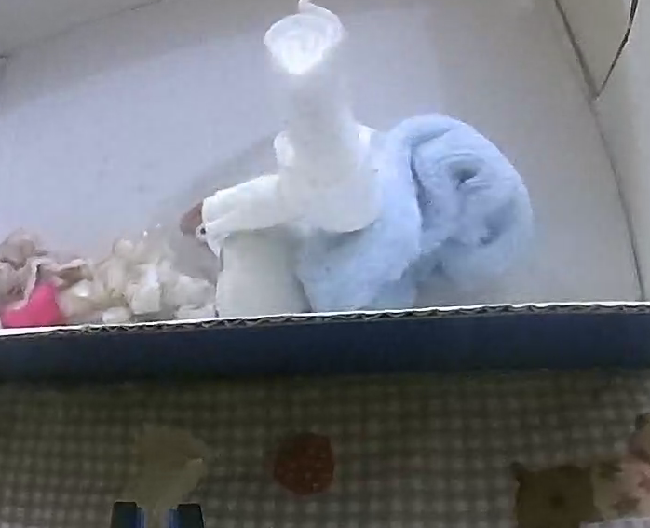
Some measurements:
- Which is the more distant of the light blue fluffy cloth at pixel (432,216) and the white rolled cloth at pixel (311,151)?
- the light blue fluffy cloth
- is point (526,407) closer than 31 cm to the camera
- yes
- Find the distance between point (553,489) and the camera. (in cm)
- 16.6 cm
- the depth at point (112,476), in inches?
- 7.8 in
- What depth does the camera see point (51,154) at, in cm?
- 28.2 cm
